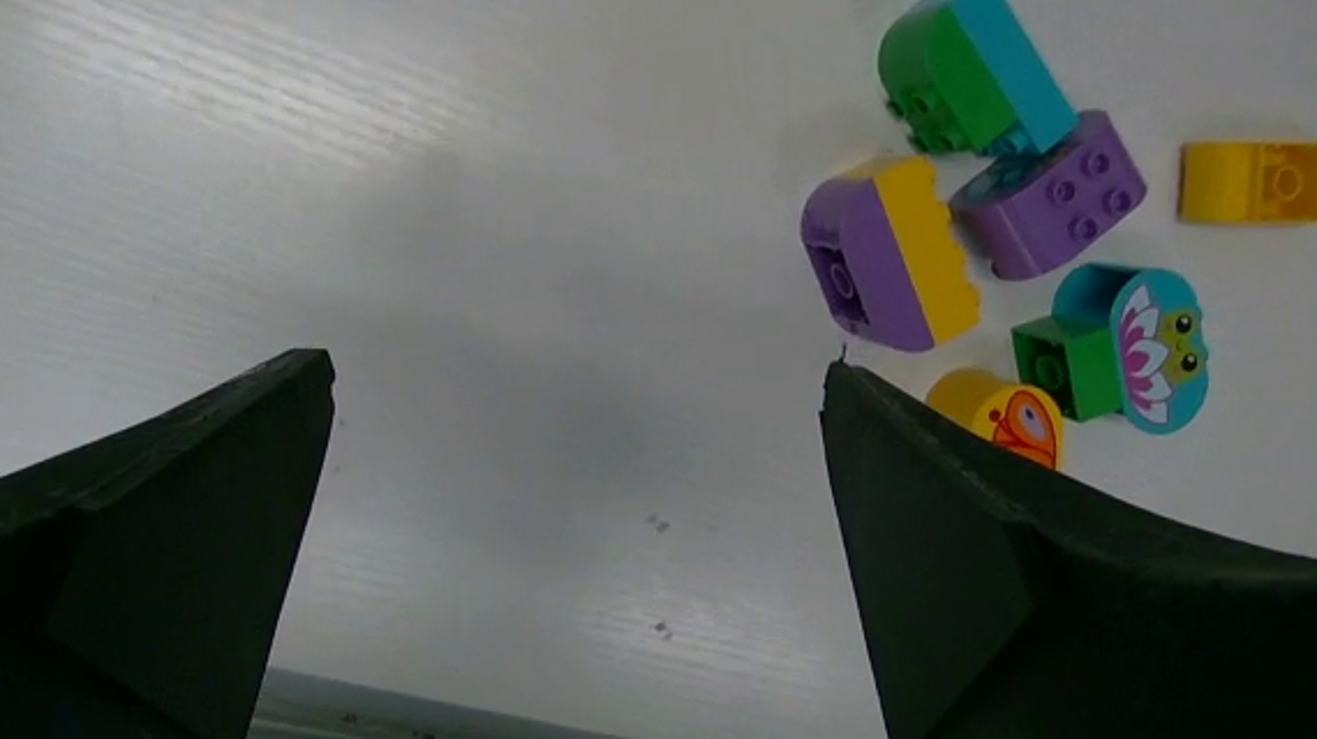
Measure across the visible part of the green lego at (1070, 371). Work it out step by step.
True size ≈ 3.8 cm
Endpoints: (1057, 319), (1082, 420)
Size in pixels = √((1082 - 1057)² + (420 - 319)²) = 104 px
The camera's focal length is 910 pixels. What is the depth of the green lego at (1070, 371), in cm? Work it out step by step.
Depth = focal length · true size / size in pixels = 910 · 3.8 / 104 = 33.2 cm
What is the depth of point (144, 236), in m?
0.284
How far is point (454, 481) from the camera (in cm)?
31.3
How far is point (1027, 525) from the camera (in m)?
0.079
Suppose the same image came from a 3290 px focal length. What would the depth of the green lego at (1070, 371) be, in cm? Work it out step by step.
Depth = focal length · true size / size in pixels = 3290 · 3.8 / 104 = 120.2 cm
